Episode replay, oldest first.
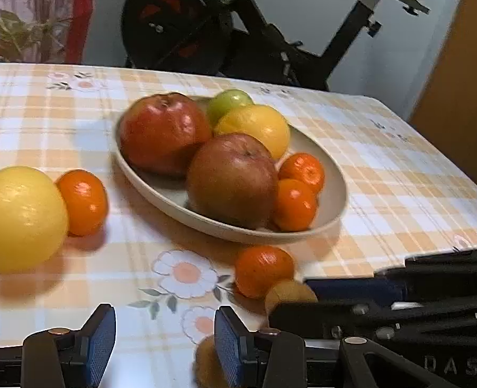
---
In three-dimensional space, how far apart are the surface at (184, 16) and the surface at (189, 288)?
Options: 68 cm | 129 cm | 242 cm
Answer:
129 cm
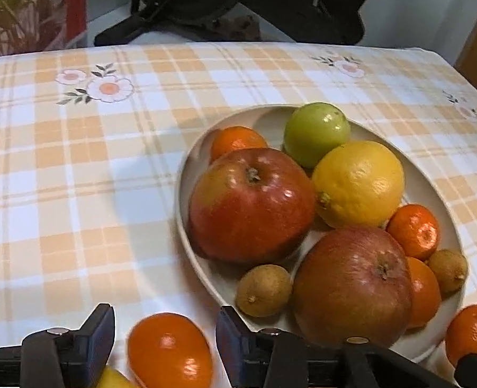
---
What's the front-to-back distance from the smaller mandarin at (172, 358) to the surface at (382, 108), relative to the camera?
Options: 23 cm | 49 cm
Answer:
23 cm
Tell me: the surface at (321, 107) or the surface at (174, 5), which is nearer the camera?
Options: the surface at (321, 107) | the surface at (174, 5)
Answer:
the surface at (321, 107)
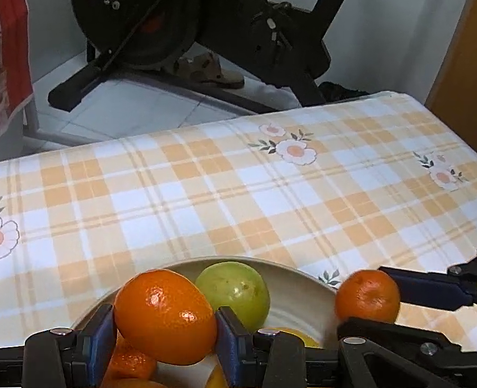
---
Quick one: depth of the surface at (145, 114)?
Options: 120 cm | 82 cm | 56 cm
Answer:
120 cm
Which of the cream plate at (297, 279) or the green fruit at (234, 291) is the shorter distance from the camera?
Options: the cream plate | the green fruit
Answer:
the green fruit
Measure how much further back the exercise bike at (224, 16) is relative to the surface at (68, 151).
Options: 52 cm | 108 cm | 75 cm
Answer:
75 cm
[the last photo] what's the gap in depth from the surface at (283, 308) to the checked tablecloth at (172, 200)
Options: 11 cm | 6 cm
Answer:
6 cm
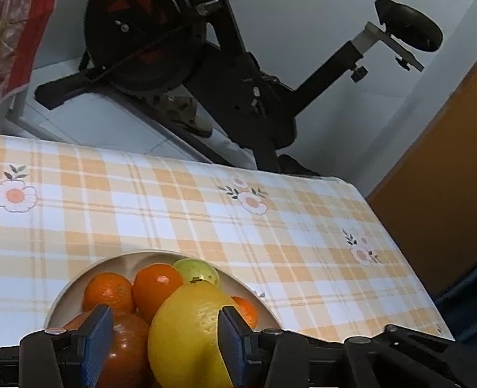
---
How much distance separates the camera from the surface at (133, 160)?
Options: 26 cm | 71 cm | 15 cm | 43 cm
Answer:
43 cm
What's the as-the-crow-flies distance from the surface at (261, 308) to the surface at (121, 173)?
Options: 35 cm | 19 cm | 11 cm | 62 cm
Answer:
19 cm
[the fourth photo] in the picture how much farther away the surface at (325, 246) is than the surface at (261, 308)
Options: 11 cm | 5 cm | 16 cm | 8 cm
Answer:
16 cm
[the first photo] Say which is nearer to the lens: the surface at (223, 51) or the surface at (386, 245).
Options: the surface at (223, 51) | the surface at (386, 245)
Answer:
the surface at (386, 245)
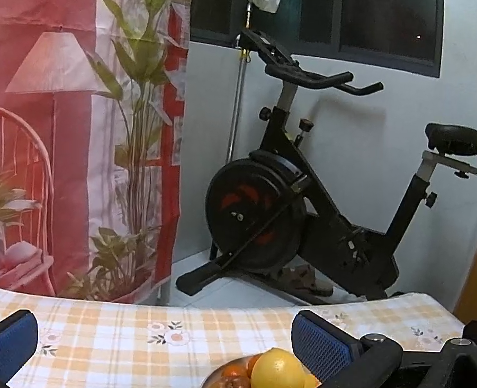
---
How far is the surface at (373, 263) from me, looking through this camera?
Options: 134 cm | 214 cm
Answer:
134 cm
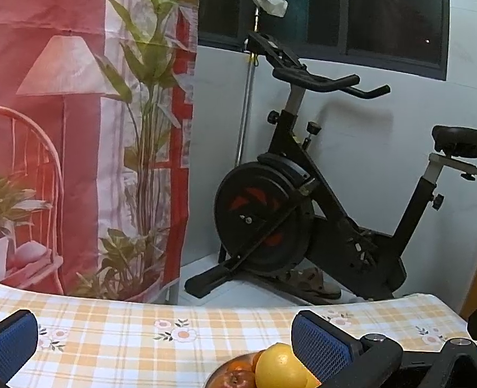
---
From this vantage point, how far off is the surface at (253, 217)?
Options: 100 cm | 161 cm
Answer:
161 cm
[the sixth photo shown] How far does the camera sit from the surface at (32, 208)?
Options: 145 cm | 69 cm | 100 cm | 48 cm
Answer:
69 cm
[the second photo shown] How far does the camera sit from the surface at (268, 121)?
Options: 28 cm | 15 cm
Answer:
28 cm
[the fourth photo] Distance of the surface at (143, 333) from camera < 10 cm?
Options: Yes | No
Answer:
No
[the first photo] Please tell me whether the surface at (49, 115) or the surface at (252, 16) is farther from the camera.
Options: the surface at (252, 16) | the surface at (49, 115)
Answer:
the surface at (252, 16)
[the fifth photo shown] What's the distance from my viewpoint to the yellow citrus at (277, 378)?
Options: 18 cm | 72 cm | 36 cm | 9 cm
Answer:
36 cm
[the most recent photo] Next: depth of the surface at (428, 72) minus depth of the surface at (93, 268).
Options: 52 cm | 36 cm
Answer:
52 cm
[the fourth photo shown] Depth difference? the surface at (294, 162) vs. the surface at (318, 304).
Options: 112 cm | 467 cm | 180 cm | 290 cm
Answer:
112 cm
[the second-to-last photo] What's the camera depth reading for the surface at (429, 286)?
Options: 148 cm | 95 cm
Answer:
148 cm
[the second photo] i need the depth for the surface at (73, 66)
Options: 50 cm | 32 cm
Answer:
32 cm
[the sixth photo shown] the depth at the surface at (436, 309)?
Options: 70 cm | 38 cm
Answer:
70 cm
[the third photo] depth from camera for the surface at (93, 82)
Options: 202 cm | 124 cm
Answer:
124 cm
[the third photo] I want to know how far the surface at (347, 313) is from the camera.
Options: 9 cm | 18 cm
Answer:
18 cm
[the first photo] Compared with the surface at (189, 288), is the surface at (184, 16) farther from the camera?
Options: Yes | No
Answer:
Yes
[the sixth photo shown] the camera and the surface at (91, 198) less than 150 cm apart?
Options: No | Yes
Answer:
Yes
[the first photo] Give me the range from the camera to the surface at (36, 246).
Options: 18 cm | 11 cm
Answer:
18 cm
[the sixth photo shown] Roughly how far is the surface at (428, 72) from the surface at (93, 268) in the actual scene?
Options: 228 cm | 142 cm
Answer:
142 cm
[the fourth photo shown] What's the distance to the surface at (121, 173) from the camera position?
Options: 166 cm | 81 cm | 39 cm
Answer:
39 cm
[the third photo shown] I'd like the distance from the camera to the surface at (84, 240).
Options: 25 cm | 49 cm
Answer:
25 cm
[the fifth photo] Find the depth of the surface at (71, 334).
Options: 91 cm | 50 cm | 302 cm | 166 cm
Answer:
50 cm
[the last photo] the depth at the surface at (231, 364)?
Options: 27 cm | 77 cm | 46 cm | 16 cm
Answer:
46 cm
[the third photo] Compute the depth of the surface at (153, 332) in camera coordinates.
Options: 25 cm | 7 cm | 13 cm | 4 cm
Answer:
13 cm
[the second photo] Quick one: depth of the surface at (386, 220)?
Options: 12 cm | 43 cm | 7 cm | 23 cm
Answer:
23 cm
